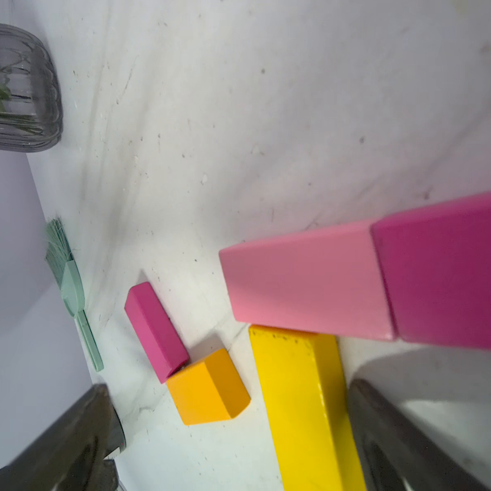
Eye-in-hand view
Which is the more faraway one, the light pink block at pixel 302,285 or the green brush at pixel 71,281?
The more distant is the green brush.
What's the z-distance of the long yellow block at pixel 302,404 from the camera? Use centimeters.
I'd estimate 9.7 centimeters.
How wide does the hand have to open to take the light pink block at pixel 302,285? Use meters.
About 0.029 meters.
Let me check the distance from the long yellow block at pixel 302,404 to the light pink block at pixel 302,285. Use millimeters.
Roughly 43 millimeters.
